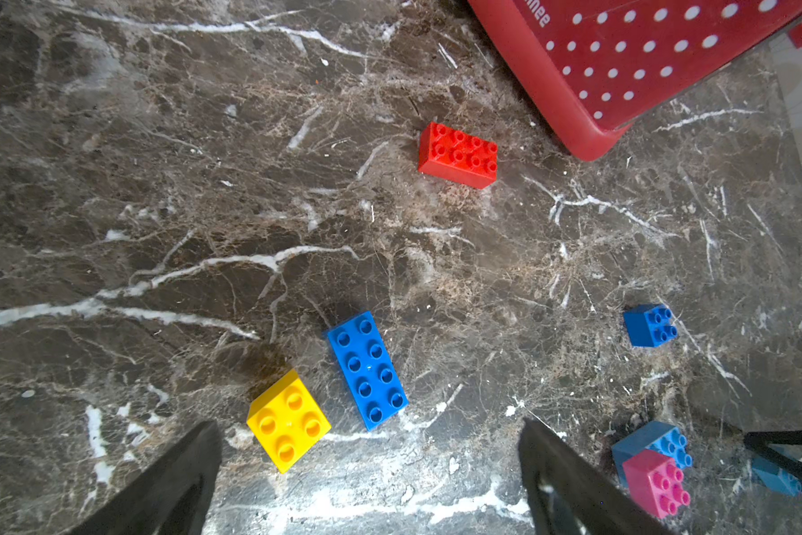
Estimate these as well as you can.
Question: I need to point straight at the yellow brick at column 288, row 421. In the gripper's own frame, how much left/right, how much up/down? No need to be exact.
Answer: Left 4 cm; down 5 cm

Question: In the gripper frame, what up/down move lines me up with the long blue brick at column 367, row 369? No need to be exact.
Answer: Down 5 cm

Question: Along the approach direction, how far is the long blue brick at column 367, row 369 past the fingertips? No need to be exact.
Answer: About 8 cm

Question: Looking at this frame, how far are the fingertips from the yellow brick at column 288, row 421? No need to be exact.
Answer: About 8 cm

